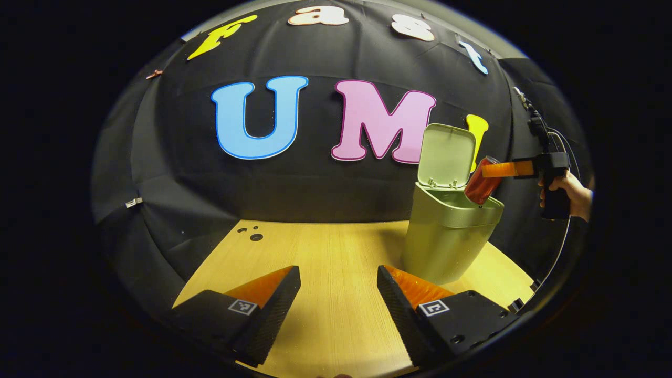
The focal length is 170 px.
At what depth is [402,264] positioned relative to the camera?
1.517 feet

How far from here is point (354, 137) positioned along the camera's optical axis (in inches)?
19.59

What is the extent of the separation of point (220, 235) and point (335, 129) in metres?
0.674

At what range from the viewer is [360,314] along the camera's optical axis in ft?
0.952

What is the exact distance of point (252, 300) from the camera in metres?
0.080

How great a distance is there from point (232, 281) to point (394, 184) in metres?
0.652

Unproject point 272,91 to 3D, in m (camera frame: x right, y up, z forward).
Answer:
(-0.197, 0.352, 0.390)

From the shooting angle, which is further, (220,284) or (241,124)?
(241,124)

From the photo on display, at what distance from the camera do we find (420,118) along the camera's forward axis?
47.9 centimetres

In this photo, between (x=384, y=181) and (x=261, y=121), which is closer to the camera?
(x=261, y=121)

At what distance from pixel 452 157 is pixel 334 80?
0.447 metres

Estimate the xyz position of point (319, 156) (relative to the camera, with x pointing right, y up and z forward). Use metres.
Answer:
(-0.059, 0.137, 0.521)

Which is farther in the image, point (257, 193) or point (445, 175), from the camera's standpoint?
point (257, 193)

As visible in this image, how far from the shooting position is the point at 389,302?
0.100 meters

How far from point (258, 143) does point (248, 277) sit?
1.503 ft

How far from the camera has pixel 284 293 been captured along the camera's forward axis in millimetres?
105

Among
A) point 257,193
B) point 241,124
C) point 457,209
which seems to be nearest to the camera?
point 457,209

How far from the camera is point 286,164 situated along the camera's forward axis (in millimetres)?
521

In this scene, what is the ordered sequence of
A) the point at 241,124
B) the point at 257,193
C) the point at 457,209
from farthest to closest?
the point at 257,193 > the point at 241,124 > the point at 457,209

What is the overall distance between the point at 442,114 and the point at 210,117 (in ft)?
2.700

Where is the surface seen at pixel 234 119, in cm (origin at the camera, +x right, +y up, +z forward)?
(-32.6, 26.5, 40.8)

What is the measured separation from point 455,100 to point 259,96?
0.723 m

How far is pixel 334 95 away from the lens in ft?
1.404
